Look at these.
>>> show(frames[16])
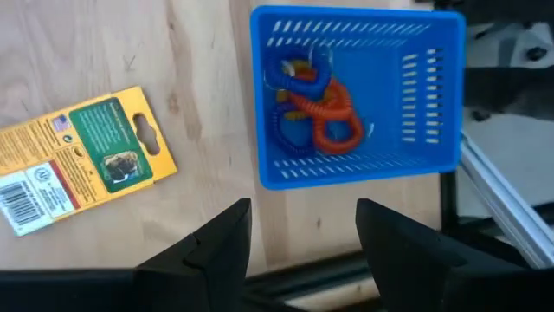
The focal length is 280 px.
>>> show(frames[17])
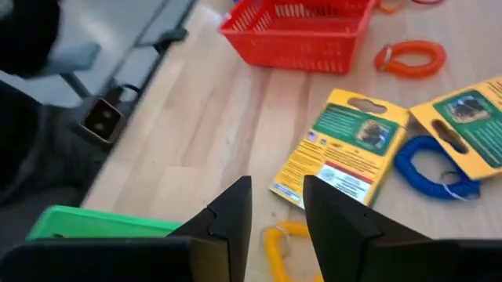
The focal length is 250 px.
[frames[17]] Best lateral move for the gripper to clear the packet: left.
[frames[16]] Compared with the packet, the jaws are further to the right in the image.
